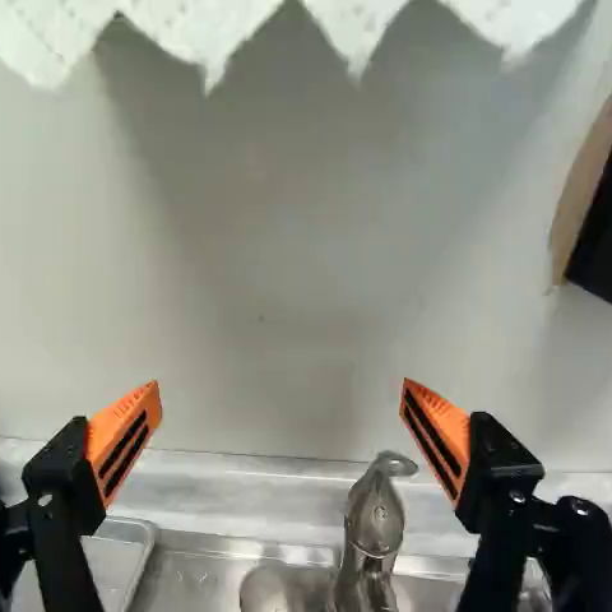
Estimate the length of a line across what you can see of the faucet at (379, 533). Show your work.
Real span: about 4.3 cm
Edge pixels: (346, 529), (402, 537)
Apparent span = sqrt((402 - 346)^2 + (537 - 529)^2) = 57 px
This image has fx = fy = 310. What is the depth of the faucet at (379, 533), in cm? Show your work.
Depth = focal length * real span / apparent span = 310 * 4.3 / 57 = 23.4 cm
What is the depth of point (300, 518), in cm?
39.5
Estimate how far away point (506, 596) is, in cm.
7.7
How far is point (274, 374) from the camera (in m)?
0.320
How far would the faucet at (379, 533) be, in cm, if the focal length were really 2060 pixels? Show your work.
Depth = focal length * real span / apparent span = 2060 * 4.3 / 57 = 155.4 cm
